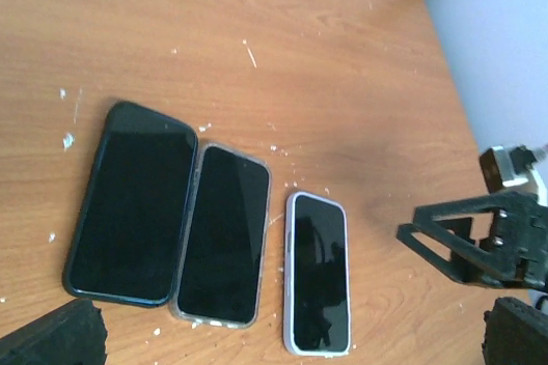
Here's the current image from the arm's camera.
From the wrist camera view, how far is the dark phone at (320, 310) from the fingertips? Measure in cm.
29.9

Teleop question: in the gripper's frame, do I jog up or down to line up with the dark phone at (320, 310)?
down

